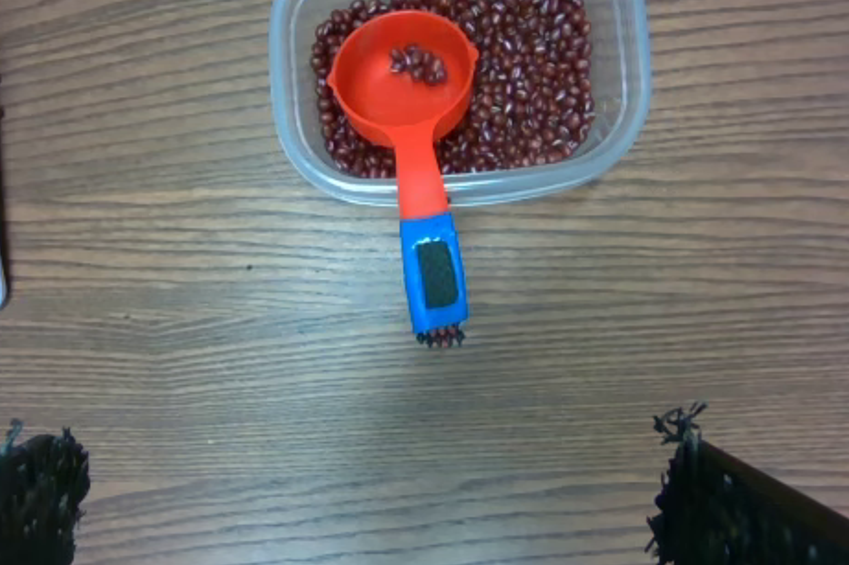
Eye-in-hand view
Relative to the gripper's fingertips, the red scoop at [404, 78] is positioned 10 millimetres right, 25 millimetres up and 234 millimetres forward.
